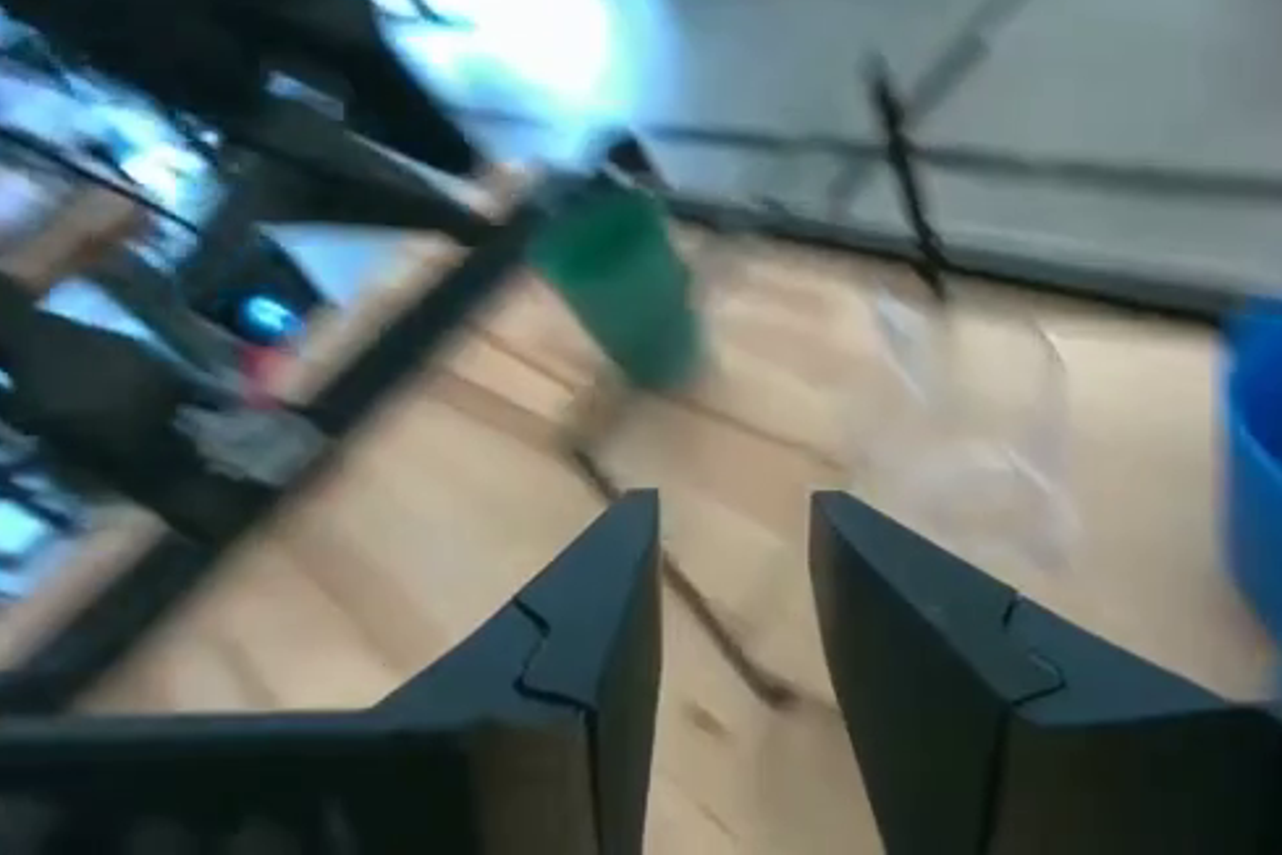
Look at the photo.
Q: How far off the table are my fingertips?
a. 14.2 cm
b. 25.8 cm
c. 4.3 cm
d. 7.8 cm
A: b.
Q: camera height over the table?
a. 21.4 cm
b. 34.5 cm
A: b.
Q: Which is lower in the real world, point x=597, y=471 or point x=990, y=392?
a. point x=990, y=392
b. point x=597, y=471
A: b.
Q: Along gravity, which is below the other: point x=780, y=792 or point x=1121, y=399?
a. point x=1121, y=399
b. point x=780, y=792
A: b.
